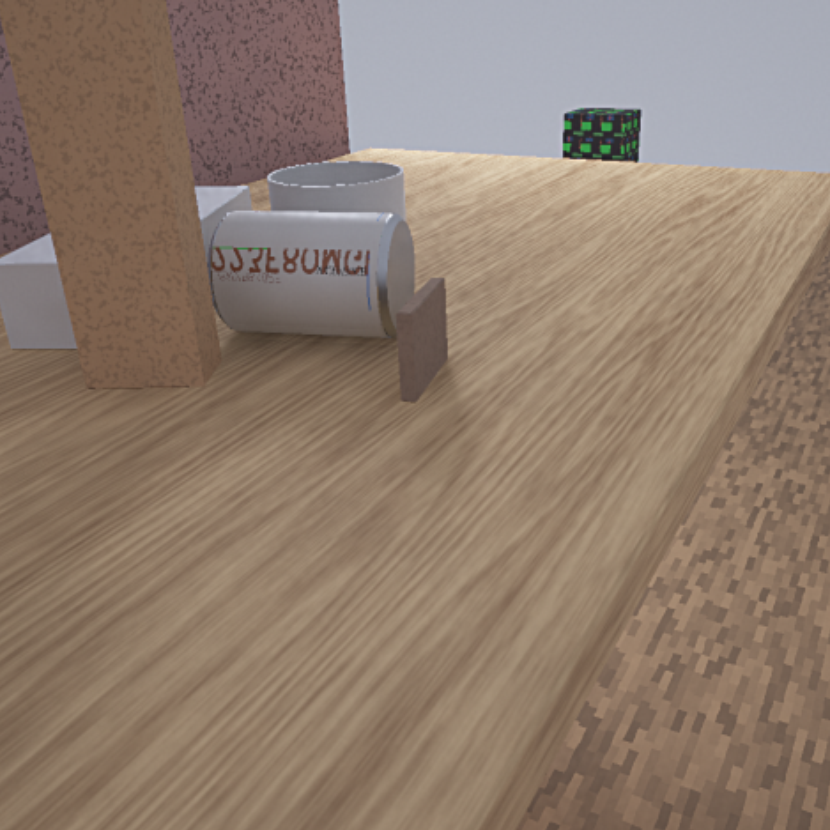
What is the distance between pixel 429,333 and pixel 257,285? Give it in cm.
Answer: 12
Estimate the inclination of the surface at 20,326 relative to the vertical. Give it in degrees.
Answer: 0
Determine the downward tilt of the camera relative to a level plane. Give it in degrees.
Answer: 25
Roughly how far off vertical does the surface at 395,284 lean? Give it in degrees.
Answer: 0
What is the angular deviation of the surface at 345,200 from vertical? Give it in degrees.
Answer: 0
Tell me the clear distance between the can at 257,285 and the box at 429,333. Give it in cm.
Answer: 3
